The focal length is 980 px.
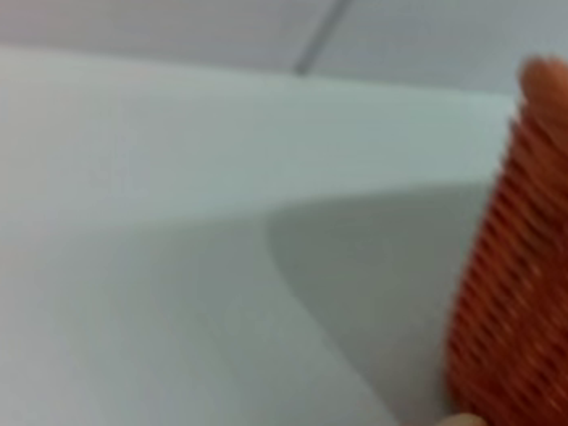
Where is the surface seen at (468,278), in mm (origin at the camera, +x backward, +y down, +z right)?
(-273, 18, 52)

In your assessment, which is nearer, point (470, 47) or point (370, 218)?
point (370, 218)

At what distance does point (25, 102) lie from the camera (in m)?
0.297

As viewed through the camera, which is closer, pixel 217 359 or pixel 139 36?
pixel 217 359

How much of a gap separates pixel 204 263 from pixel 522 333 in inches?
3.61

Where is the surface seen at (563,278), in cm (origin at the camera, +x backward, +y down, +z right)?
(-23.9, 1.6, 6.9)

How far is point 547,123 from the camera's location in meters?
0.239

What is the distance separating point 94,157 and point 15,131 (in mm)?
23

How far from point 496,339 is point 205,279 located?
3.25 inches

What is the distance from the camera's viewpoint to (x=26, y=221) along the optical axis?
10.18 inches

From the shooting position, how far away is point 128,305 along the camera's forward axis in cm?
25.4

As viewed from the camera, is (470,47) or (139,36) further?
(470,47)

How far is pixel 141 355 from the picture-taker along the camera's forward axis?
243 mm

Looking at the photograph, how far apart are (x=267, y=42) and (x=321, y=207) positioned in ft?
0.243

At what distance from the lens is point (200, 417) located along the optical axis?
23.7 cm

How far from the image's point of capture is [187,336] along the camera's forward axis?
257mm

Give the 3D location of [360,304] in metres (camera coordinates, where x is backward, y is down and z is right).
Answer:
(-0.309, 0.029, 0.024)

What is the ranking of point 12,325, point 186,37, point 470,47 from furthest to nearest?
point 470,47, point 186,37, point 12,325

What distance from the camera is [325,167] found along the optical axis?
364 mm

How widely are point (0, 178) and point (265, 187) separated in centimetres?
9.4

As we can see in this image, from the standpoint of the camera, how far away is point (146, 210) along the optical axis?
11.32 inches

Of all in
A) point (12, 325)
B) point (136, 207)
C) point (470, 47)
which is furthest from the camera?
point (470, 47)

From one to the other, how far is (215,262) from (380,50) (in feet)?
0.563
